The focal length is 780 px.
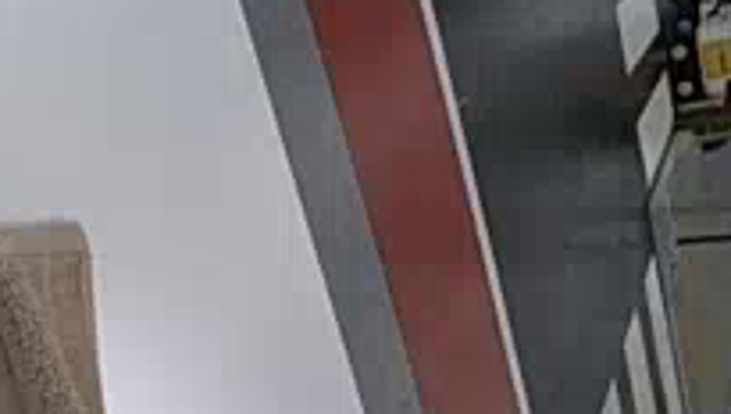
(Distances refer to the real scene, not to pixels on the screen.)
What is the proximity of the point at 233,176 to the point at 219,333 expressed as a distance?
114 mm

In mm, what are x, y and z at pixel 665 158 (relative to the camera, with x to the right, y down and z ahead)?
(2582, -416, 7320)

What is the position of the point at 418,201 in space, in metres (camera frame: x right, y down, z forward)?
(0.174, -0.017, 2.771)

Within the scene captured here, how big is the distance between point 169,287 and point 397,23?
2419 mm

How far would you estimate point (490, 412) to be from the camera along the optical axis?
3.120 m

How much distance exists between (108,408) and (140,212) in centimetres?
12.1

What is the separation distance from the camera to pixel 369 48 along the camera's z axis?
2.576m

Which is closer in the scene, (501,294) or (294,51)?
(294,51)

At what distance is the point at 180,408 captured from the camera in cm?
47.5

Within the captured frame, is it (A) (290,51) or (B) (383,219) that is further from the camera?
(B) (383,219)

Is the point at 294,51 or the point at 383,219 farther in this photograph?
the point at 383,219

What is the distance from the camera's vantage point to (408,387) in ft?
8.297

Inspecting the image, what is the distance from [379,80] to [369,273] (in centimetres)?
65.7

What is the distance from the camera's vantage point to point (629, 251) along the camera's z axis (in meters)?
5.688

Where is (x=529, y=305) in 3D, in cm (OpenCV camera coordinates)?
(73.3, 45.4, 370.6)

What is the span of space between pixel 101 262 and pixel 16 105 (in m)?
0.102

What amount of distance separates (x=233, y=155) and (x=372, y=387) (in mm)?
1862

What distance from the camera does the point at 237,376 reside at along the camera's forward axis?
52.9 cm

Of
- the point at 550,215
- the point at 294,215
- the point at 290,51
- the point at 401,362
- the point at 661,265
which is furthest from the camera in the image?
the point at 661,265

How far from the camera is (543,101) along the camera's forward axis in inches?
168.17

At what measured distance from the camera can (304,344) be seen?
1.990ft

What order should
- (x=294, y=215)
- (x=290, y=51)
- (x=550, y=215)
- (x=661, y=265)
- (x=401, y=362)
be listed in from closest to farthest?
(x=294, y=215) < (x=290, y=51) < (x=401, y=362) < (x=550, y=215) < (x=661, y=265)

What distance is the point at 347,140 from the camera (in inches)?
93.37
